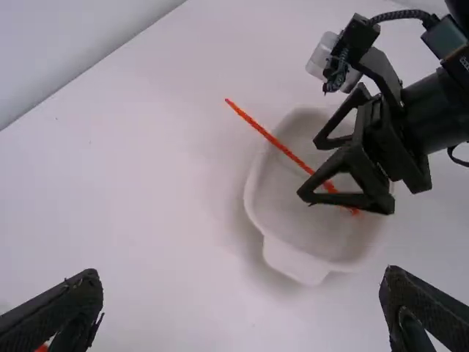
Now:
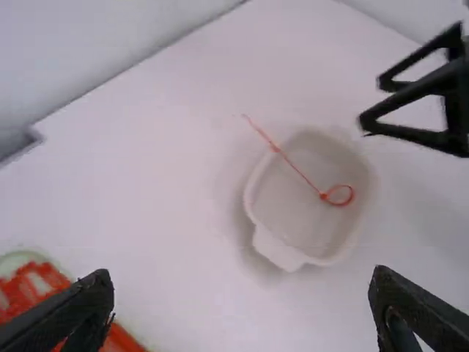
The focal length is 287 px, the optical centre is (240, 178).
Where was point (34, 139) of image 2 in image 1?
out of view
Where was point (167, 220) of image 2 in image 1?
[160, 239]
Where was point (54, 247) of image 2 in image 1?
[23, 293]
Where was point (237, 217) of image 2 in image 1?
[242, 224]
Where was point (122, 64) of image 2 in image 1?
[87, 63]
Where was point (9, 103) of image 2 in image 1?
out of view
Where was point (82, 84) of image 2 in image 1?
[42, 91]
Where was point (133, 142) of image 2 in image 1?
[110, 151]
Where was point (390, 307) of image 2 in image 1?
on the gripper
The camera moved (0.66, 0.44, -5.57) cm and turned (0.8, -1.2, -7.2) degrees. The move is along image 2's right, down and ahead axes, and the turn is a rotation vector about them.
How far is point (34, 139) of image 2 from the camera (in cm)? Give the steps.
In image 1: out of view, so can't triangulate
Estimated depth ≈ 35.8 cm
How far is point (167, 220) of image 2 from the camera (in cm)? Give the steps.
In image 1: (160, 239)
Lens distortion: small
With the camera's turn undone = (160, 239) rotated by (-0.8, 1.2, 7.2) degrees = (159, 233)
Shift in y = 233 - 220 = 13 px
Pixels from centre = 233 - 178 = 55 px
Depth = (focal length * move down - pixels from centre * move ahead) / shift = (287 * 0.44 - 55 * (-5.57)) / 13 = (126.28 - (-306.35)) / 13 = 432.63 / 13 = 33.3 cm
